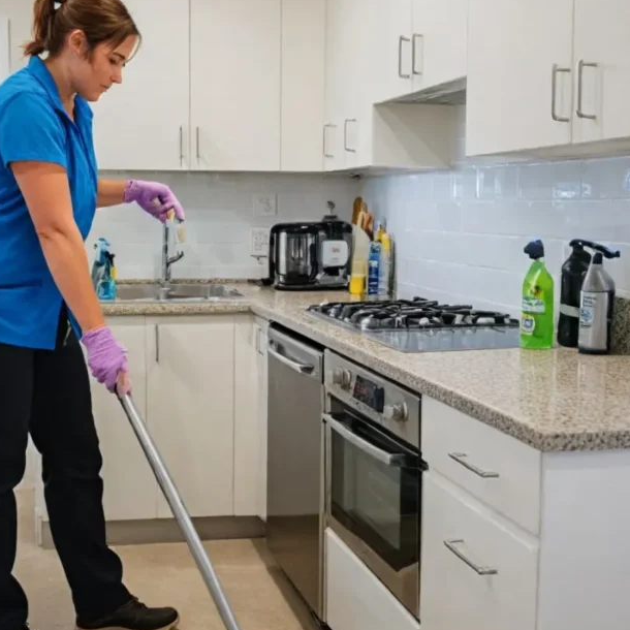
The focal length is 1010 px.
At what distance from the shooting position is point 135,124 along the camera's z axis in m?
3.62

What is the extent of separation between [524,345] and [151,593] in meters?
1.40

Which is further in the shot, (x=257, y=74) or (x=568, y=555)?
(x=257, y=74)

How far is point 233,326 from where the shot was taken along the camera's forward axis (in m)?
3.35

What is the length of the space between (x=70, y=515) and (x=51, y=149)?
0.98 m

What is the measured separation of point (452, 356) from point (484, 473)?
0.52 meters

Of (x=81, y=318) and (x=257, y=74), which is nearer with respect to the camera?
(x=81, y=318)

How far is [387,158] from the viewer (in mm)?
3121

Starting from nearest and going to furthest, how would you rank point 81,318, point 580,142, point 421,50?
point 580,142 < point 81,318 < point 421,50

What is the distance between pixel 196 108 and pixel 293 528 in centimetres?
162

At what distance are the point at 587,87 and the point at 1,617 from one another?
5.90ft

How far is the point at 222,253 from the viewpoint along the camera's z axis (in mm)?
4036

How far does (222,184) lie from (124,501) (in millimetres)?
1351

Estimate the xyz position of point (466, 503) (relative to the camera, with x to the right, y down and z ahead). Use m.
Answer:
(0.25, 0.31, 1.70)

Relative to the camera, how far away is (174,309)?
3.29 meters

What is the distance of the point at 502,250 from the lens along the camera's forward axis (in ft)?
9.17

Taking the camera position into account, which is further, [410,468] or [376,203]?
[376,203]

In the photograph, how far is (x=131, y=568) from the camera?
317 cm

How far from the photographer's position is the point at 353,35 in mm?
3304

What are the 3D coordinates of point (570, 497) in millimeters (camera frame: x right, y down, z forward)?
(362, 259, 1449)

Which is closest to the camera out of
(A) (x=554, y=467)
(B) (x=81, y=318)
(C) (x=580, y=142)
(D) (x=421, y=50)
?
(A) (x=554, y=467)

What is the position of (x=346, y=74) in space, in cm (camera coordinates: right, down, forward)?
(11, -81, 342)

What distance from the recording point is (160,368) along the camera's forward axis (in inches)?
130
